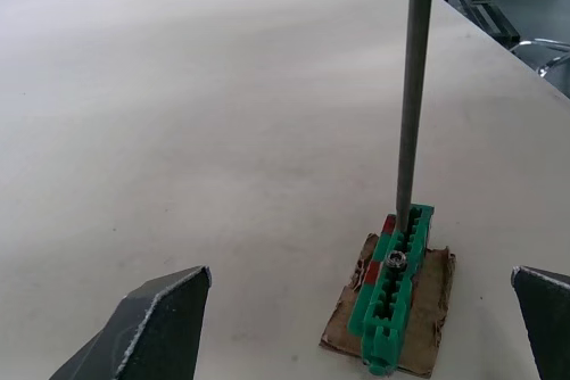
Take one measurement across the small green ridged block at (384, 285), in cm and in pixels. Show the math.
Real size ≈ 1.2 cm
Opposite edges: (363, 281), (412, 292)
Size in pixels = √((412 − 363)² + (292 − 281)²) = 50 px
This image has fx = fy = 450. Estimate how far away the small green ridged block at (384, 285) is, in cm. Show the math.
Distance from the camera = focal length × real size / size in pixels = 450 × 1.2 / 50 = 10.8 cm
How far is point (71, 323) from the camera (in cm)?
12.0
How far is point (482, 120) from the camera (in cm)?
18.1
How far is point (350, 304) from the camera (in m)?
0.117
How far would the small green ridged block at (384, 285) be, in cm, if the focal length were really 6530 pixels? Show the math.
Distance from the camera = focal length × real size / size in pixels = 6530 × 1.2 / 50 = 156.7 cm
